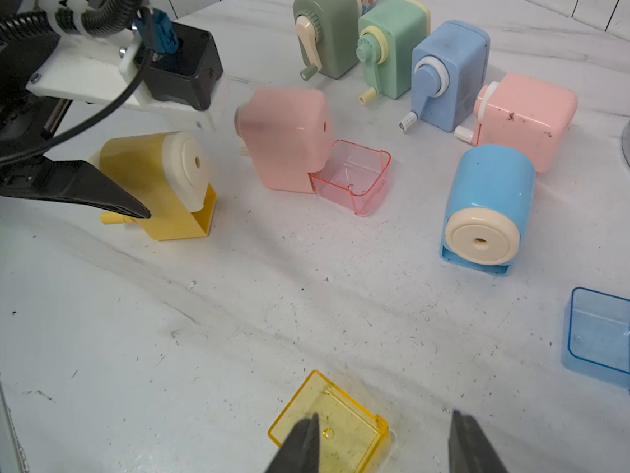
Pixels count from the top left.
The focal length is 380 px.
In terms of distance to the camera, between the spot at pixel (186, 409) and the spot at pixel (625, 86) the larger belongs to the spot at pixel (625, 86).
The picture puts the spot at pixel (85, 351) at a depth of 32 cm.
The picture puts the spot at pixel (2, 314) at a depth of 36 cm.
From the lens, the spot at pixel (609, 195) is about 30 cm away.
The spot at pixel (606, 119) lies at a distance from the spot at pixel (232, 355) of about 43 cm.
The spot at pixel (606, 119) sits 35 cm from the camera.
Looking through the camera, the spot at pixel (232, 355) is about 30 cm away.
